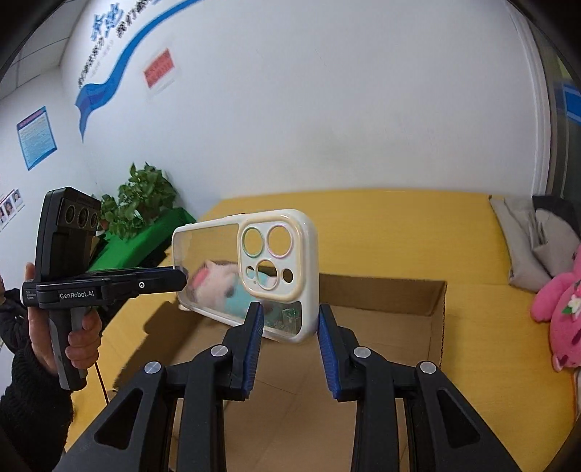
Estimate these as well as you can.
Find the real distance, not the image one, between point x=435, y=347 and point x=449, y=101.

60.5 cm.

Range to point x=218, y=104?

67.0 cm.

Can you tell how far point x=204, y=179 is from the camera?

95.5 cm.

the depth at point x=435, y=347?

20.9 cm.

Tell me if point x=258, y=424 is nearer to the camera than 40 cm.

Yes.

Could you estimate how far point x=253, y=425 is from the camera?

23.6 cm.

